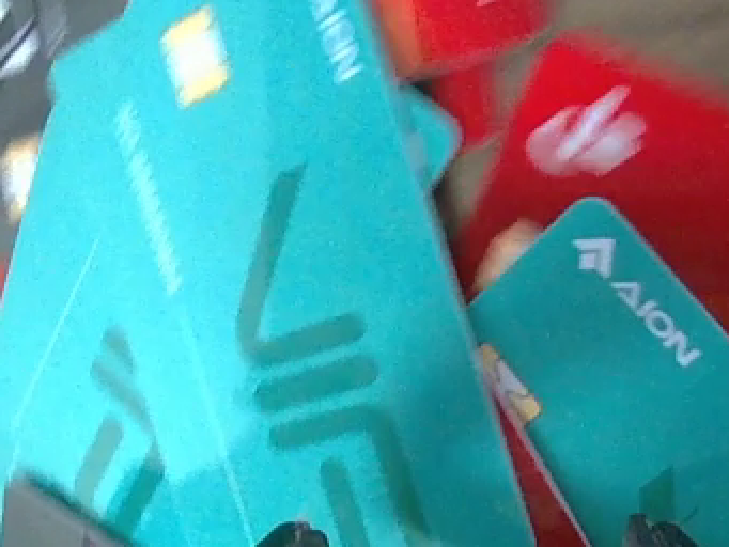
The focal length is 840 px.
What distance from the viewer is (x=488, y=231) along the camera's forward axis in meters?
0.099

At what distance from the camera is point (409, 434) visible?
0.106 meters

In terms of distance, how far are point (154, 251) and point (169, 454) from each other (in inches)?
1.19

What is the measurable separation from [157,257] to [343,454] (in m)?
0.040

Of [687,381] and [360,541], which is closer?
[687,381]

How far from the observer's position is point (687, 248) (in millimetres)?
88

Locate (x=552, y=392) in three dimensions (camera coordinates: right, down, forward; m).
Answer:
(0.022, 0.014, 0.097)

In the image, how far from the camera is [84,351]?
0.136 m

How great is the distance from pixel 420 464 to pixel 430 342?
0.016 m

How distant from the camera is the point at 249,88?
0.113 meters

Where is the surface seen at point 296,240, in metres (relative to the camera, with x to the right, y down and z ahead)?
(-0.009, -0.004, 0.112)

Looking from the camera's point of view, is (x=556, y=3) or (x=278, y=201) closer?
(x=556, y=3)

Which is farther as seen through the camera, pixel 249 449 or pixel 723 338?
pixel 249 449

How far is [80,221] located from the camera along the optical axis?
13.3 cm

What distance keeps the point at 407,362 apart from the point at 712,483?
39 mm

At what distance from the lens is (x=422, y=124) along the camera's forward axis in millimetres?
101

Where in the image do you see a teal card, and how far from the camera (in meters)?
(276, 336), 0.115 meters

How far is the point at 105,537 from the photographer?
136 millimetres
